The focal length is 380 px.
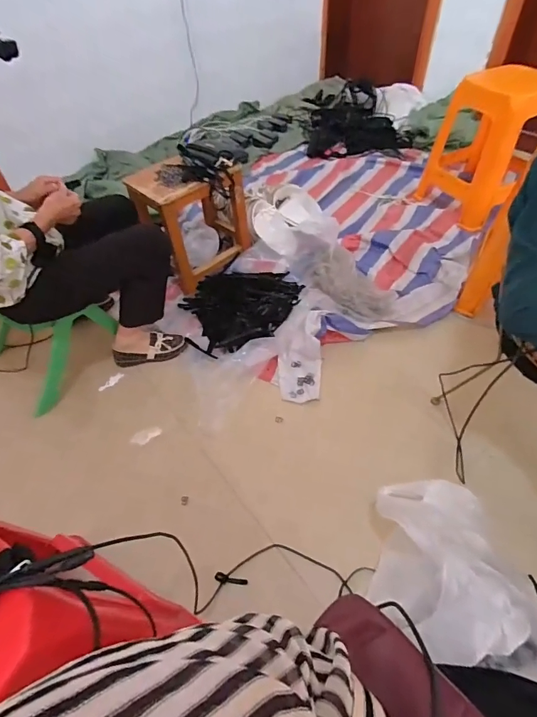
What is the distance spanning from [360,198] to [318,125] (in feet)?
2.379

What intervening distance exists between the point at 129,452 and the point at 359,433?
642mm

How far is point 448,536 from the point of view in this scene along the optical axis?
66.4cm

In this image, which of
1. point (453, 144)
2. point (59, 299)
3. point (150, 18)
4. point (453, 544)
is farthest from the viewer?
point (150, 18)

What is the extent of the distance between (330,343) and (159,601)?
0.781m

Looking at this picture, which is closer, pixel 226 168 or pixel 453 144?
pixel 226 168

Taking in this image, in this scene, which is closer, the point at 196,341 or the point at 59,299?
the point at 59,299

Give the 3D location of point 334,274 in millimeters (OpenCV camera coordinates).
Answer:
(214, -274, 1246)

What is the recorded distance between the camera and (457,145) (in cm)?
174.2

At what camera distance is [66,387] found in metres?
1.108

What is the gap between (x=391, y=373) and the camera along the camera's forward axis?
113.4cm

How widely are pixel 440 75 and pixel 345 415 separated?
191.7 cm

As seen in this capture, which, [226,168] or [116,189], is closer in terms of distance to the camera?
[226,168]

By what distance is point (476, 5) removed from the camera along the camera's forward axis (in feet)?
5.655

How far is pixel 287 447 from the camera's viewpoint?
3.304 ft

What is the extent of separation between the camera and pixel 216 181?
1.194 metres

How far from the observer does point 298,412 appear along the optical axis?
1048mm

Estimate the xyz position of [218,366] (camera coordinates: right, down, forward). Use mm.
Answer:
(-146, 23, 1119)

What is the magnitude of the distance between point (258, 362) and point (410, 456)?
47.7cm

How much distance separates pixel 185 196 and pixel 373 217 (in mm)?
867

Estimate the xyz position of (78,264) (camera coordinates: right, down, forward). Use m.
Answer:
(-0.513, -0.255, 1.030)

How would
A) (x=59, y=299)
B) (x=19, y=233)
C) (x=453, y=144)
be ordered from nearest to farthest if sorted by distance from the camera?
(x=19, y=233)
(x=59, y=299)
(x=453, y=144)

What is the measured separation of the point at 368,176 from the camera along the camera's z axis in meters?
1.823
